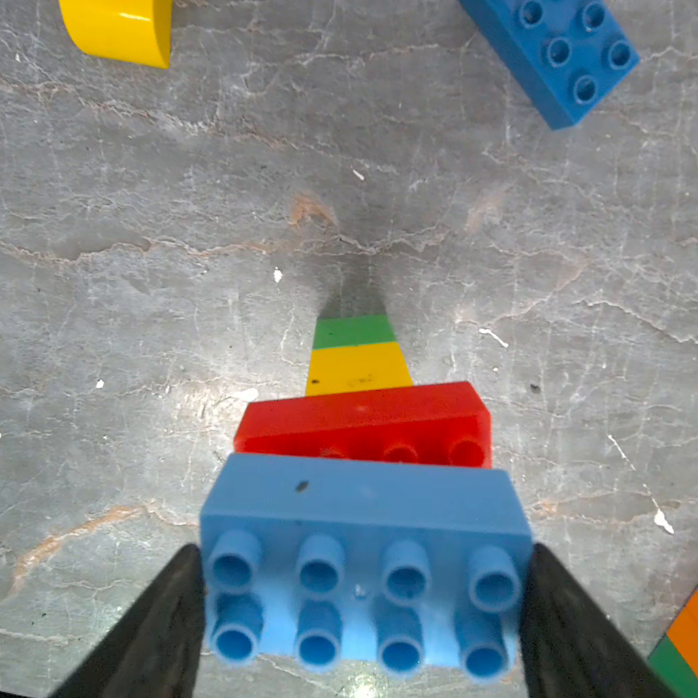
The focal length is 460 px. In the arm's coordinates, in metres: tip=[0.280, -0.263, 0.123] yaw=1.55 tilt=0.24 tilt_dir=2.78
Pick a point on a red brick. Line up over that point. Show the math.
Red brick: pixel (366, 418)
Where the gripper would land: (363, 560)
Offset right in the picture ≈ 0.004 m
Offset up in the picture ≈ 0.018 m
Picture right, in the arm's axes = (cos(yaw), sin(yaw)) = (cos(1.55), sin(1.55)) = (0.021, 1.000)
Picture up, in the arm's axes = (-sin(yaw), cos(yaw)) = (-1.000, 0.021)
Move = offset right · picture right + offset up · picture up = 0.004 · (0.021, 1.000) + 0.018 · (-1.000, 0.021) = (-0.018, 0.004) m
Goal = tip + move = (0.280, -0.263) + (-0.018, 0.004) = (0.262, -0.259) m
Length of the move = √((-0.018)² + 0.004²) = 0.018 m
Lined up already (within 0.02 m)? 0.018 < 0.02, so yes
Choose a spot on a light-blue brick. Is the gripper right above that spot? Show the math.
Light-blue brick: pixel (366, 503)
Where the gripper would land: (363, 560)
Offset right in the picture ≈ 0.001 m
Offset up in the picture ≈ 0.016 m
Picture right, in the arm's axes = (cos(yaw), sin(yaw)) = (cos(1.55), sin(1.55)) = (0.021, 1.000)
Picture up, in the arm's axes = (-sin(yaw), cos(yaw)) = (-1.000, 0.021)
Move = offset right · picture right + offset up · picture up = 0.001 · (0.021, 1.000) + 0.016 · (-1.000, 0.021) = (-0.016, 0.001) m
Goal = tip + move = (0.280, -0.263) + (-0.016, 0.001) = (0.264, -0.262) m
Length of the move = √((-0.016)² + 0.001²) = 0.016 m
Lined up (within 0.02 m)? 0.016 < 0.02, so yes
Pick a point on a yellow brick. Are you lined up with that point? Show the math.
Yellow brick: pixel (358, 368)
Where the gripper would land: (363, 560)
Offset right in the picture ≈ 0.004 m
Offset up in the picture ≈ 0.016 m
Picture right, in the arm's axes = (cos(yaw), sin(yaw)) = (cos(1.55), sin(1.55)) = (0.021, 1.000)
Picture up, in the arm's axes = (-sin(yaw), cos(yaw)) = (-1.000, 0.021)
Move = offset right · picture right + offset up · picture up = 0.004 · (0.021, 1.000) + 0.016 · (-1.000, 0.021) = (-0.016, 0.004) m
Goal = tip + move = (0.280, -0.263) + (-0.016, 0.004) = (0.264, -0.259) m
Length of the move = √((-0.016)² + 0.004²) = 0.016 m
Lined up (within 0.02 m)? 0.016 < 0.02, so yes
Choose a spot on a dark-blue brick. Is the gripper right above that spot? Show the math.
Dark-blue brick: pixel (549, 15)
Where the gripper would land: (363, 560)
Offset right in the picture ≈ 0.076 m
Offset up in the picture ≈ 0.127 m
Picture right, in the arm's axes = (cos(yaw), sin(yaw)) = (cos(1.55), sin(1.55)) = (0.021, 1.000)
Picture up, in the arm's axes = (-sin(yaw), cos(yaw)) = (-1.000, 0.021)
Move = offset right · picture right + offset up · picture up = 0.076 · (0.021, 1.000) + 0.127 · (-1.000, 0.021) = (-0.125, 0.079) m
Goal = tip + move = (0.280, -0.263) + (-0.125, 0.079) = (0.155, -0.184) m
Length of the move = √((-0.125)² + 0.079²) = 0.148 m
Lined up (within 0.02 m)? 0.148 ≥ 0.02, so no
